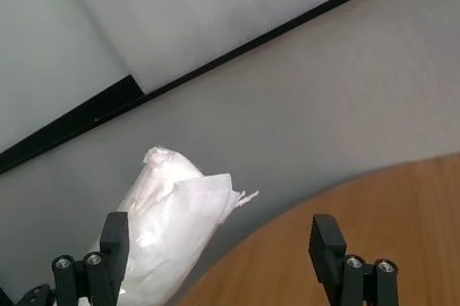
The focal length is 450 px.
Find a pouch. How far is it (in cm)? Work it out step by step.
Position in the image: (163, 229)
Opposite edges: (121, 202), (195, 262)
Span in the image = √((195 - 121)² + (262 - 202)²) = 95 px
Actual span ≈ 4.5 cm
Distance from the camera = focal length × actual span / span in the image = 450 × 4.5 / 95 = 21.3 cm
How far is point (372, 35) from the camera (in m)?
0.542
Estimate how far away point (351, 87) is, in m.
0.593
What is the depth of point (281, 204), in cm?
77.9
